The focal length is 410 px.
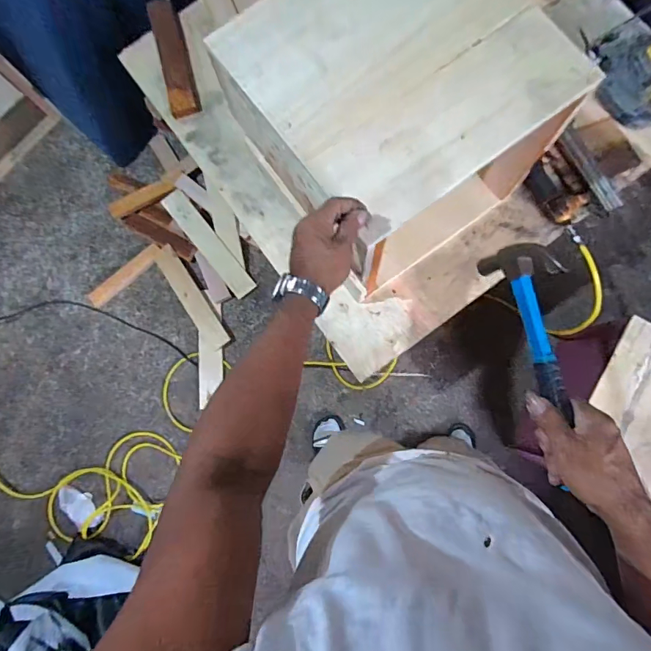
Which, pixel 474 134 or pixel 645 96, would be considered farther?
pixel 645 96

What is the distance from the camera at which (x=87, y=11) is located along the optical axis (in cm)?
128.9

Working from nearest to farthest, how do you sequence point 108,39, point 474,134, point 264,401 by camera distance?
point 264,401 → point 474,134 → point 108,39

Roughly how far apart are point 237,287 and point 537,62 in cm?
107.0

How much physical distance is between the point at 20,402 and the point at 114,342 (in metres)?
0.40

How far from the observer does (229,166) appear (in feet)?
3.20

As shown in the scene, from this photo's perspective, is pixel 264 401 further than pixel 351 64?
No

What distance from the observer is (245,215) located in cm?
94.8

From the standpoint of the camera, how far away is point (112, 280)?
1488 millimetres

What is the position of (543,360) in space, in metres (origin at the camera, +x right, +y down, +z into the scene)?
(0.233, 0.038, 0.440)

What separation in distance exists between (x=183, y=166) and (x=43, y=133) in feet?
2.05

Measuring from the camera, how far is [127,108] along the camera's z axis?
1.49m

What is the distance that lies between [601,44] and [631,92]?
119 mm

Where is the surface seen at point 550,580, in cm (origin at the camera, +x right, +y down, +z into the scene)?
(15.4, 17.5, 27.8)

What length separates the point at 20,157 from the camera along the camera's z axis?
161.3 centimetres

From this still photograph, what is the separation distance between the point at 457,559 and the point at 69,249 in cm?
169.8

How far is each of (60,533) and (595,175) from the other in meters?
1.80

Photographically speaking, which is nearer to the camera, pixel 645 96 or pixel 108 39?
pixel 645 96

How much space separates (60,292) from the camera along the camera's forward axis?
151.8 cm

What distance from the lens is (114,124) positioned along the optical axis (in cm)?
150.6

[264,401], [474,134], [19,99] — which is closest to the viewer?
[264,401]

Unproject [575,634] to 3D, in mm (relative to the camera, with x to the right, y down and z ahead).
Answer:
(141, 174, 228)

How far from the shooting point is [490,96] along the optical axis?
587 millimetres
